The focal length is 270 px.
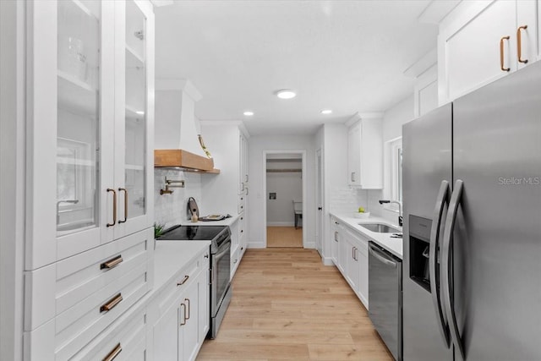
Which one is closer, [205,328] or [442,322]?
[442,322]

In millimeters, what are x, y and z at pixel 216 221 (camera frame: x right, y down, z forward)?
(-739, 559, 3652)

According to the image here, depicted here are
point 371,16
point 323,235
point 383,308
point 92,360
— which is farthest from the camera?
point 323,235

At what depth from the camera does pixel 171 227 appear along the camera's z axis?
3.03m

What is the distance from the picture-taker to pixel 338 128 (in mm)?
4566

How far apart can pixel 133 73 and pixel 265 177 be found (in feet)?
14.7

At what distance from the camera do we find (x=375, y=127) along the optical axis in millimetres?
3900

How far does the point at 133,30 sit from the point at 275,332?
2.53 m

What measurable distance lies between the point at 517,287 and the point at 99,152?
136cm

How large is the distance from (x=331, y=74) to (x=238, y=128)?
2.27m

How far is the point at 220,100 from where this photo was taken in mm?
3248

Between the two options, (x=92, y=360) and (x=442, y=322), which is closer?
(x=92, y=360)

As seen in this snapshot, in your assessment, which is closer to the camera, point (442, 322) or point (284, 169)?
point (442, 322)

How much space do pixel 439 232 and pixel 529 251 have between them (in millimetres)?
357

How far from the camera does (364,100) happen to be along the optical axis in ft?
10.7

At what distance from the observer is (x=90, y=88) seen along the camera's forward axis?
0.89 meters

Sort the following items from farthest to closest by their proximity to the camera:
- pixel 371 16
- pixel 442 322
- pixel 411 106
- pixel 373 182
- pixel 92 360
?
pixel 373 182, pixel 411 106, pixel 371 16, pixel 442 322, pixel 92 360

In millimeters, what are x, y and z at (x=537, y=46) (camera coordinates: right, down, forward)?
(984, -493, 979)

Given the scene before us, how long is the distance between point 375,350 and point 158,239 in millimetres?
2135

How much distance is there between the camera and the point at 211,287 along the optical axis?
7.68 ft

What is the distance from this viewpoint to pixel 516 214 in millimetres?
771

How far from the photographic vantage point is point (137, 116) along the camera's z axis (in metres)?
1.17

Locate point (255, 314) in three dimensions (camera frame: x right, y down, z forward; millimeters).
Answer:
(-156, 1410, 2801)
